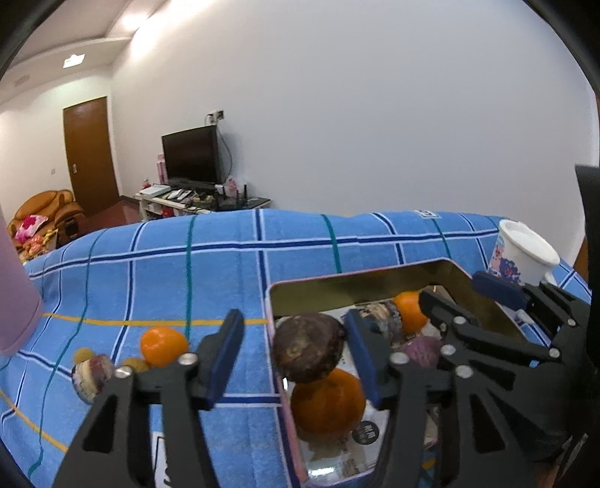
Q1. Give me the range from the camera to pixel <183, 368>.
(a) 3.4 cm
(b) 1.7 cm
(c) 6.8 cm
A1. c

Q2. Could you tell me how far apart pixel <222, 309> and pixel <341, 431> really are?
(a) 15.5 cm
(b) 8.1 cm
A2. a

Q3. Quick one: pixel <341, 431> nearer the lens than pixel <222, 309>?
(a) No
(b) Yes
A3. b

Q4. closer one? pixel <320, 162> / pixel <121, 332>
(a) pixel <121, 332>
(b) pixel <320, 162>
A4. a

